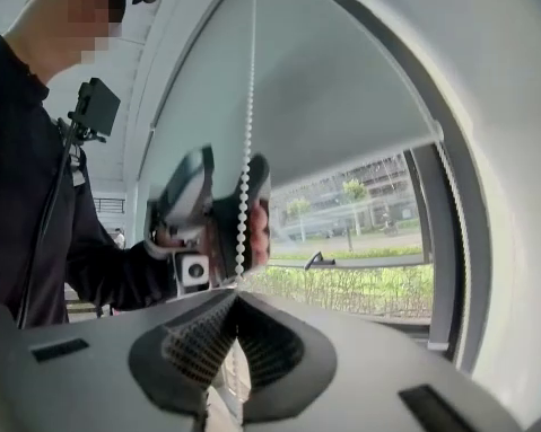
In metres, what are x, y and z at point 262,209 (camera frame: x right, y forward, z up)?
(-0.007, 0.151, 0.006)

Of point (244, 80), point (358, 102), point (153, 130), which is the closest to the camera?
point (358, 102)

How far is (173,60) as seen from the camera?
0.83m

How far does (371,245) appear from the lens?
0.58 m

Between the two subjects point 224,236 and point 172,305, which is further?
point 224,236

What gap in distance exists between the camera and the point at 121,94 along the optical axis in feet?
3.73

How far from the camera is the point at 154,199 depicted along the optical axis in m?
0.16

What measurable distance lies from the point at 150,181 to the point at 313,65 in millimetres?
1882

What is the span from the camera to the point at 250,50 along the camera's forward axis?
1.403ft

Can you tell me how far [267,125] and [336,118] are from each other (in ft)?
0.59

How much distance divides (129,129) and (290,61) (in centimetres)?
224.7

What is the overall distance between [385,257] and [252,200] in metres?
0.60

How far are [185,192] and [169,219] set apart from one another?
43 millimetres

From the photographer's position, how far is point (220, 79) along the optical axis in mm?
550

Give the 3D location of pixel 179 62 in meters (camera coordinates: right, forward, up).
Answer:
(-0.615, 0.858, 1.128)

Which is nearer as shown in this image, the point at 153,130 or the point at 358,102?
the point at 358,102

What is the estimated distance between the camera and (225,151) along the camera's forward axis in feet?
1.78

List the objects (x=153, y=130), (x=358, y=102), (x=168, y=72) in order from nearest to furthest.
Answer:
(x=358, y=102) < (x=168, y=72) < (x=153, y=130)

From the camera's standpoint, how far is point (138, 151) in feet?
6.01

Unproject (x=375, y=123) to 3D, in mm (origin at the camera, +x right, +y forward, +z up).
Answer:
(175, 242, 145)

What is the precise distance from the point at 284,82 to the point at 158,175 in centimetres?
135.9

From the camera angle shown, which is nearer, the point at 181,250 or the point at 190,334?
the point at 190,334

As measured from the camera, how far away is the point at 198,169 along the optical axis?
0.11 metres
